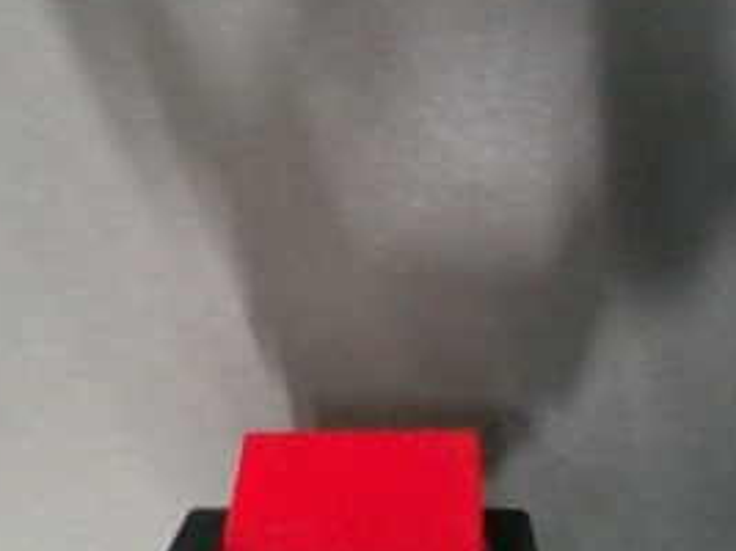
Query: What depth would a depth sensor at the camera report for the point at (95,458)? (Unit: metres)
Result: 0.193
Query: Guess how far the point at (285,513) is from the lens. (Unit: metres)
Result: 0.146
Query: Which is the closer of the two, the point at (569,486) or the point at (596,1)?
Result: point at (596,1)
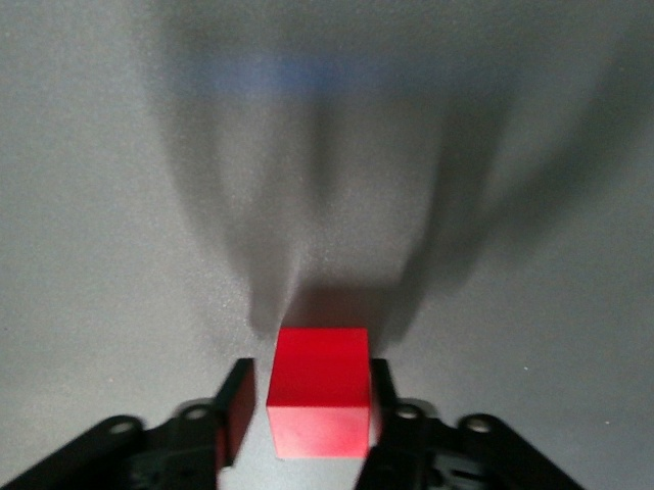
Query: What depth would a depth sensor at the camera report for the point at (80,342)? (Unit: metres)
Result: 0.167
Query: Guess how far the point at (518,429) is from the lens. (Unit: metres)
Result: 0.192
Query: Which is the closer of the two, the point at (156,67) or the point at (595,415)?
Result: point at (156,67)
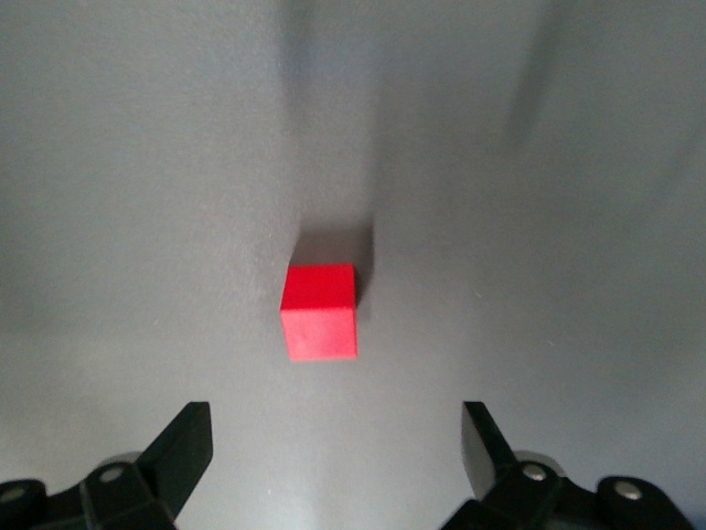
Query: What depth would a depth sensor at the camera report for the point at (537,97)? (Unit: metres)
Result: 0.176
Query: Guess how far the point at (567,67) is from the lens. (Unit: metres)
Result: 0.169
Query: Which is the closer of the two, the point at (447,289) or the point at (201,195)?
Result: point at (201,195)
